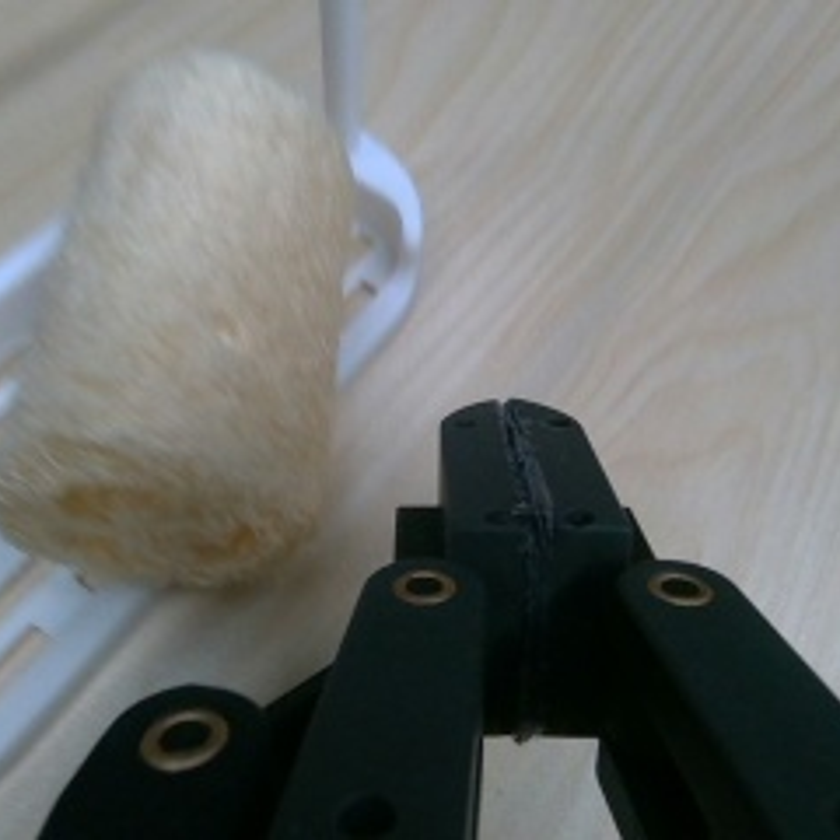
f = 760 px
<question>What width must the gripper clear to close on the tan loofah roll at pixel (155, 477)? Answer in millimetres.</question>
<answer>My estimate is 45 mm.</answer>
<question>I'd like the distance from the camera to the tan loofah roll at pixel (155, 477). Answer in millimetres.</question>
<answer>108 mm, roughly.</answer>
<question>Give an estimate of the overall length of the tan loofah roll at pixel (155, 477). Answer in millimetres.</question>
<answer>About 84 mm, I think.</answer>
